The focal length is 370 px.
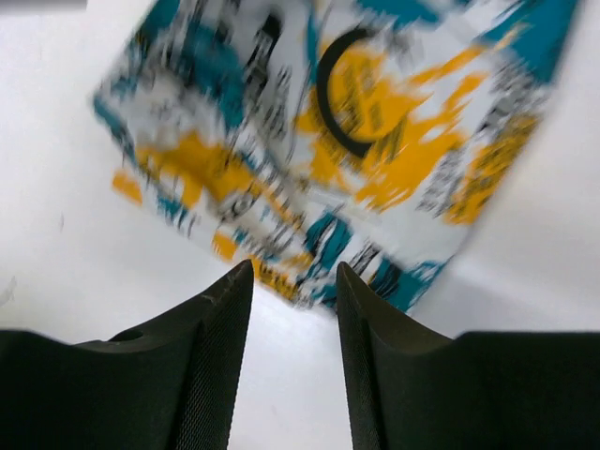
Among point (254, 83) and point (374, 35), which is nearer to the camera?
point (374, 35)

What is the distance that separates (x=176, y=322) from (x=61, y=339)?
0.323 m

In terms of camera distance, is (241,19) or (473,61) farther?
(241,19)

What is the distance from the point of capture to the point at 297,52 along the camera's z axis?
213 mm

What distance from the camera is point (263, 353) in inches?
10.75

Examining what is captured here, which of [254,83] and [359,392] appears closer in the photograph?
[359,392]

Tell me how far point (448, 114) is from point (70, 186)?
0.305 metres

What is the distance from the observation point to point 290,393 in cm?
27.0

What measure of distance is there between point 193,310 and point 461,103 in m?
0.169

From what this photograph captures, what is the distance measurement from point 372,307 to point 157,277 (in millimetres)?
245

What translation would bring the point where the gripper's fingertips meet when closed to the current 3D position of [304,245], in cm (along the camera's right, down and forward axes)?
(0.3, -0.4, 8.7)

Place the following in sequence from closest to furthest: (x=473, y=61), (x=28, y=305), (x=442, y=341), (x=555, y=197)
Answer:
(x=442, y=341)
(x=473, y=61)
(x=555, y=197)
(x=28, y=305)

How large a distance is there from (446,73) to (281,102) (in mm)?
94

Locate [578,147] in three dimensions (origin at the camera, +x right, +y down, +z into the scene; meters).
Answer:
(0.156, -0.043, 0.209)

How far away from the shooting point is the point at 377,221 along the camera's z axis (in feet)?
0.708

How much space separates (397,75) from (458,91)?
3.3cm

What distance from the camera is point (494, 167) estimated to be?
0.200 m

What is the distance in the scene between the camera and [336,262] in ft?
0.758

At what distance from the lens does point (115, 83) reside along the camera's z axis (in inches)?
9.65

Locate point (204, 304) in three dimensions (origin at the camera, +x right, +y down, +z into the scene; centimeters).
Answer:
(-2.7, 2.2, 9.7)

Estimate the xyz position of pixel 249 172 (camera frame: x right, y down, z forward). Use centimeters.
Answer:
(-3.7, -3.2, 23.4)

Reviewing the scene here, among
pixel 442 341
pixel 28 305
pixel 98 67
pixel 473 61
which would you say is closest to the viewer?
pixel 442 341

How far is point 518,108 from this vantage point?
0.192m

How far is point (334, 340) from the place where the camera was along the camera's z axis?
257 millimetres

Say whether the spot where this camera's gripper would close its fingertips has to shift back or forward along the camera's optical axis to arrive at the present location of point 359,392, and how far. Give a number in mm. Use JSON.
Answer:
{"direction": "back", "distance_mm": 71}

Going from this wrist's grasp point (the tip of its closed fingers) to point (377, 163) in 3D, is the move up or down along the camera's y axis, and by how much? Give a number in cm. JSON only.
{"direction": "up", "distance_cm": 5.3}

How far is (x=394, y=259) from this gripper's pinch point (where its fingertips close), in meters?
0.088
